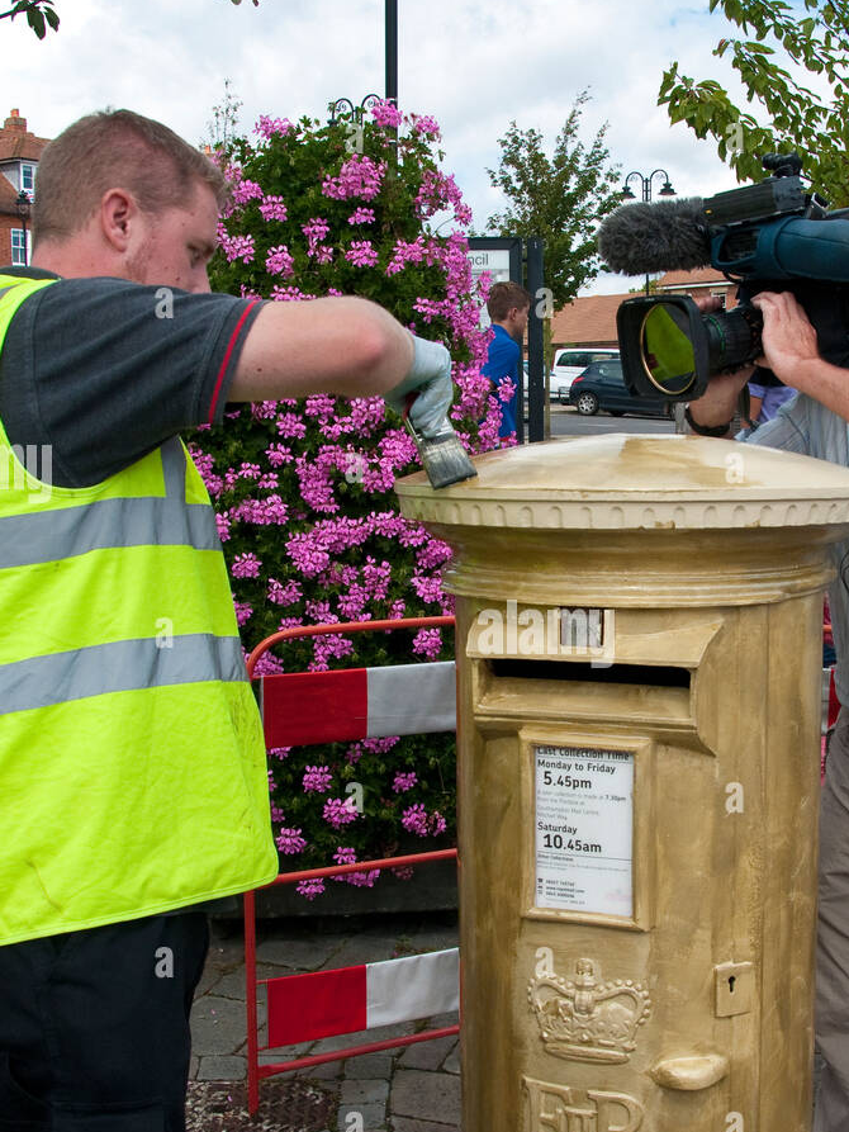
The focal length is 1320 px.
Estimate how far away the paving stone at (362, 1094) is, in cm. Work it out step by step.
Opposite edges: (340, 1097), (389, 1097)
Physical size ≈ 13.7 cm
Apparent size = 389 − 340 = 49 px
Depth = focal length × physical size ÷ apparent size = 1320 × 13.7 ÷ 49 = 369.1 cm
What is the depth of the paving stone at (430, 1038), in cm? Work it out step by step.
Opposite edges: (395, 1056), (457, 1019)
Physical size ≈ 21.6 cm
Apparent size = √((457 − 395)² + (1056 − 1019)²) = 72 px
Depth = focal length × physical size ÷ apparent size = 1320 × 21.6 ÷ 72 = 396.0 cm
